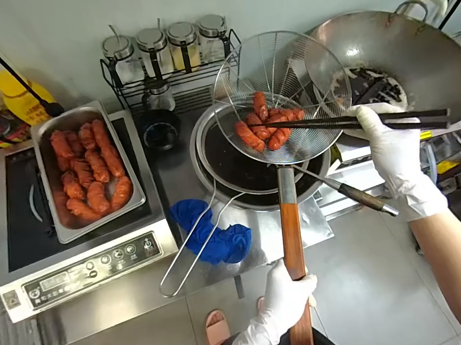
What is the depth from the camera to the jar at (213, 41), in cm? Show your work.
Edges: (211, 13), (216, 61)
Real span across the line of sight ≈ 12.9 cm
Apparent span = sqrt((216 - 211)^2 + (61 - 13)^2) = 48 px
Focal length ≈ 240 px
Distance from the camera = focal length * real span / apparent span = 240 * 12.9 / 48 = 64.5 cm
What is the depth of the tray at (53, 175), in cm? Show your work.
Edges: (55, 117), (104, 224)
Real span across the line of sight ≈ 27.9 cm
Apparent span = sqrt((104 - 55)^2 + (224 - 117)^2) = 118 px
Distance from the camera = focal length * real span / apparent span = 240 * 27.9 / 118 = 56.7 cm
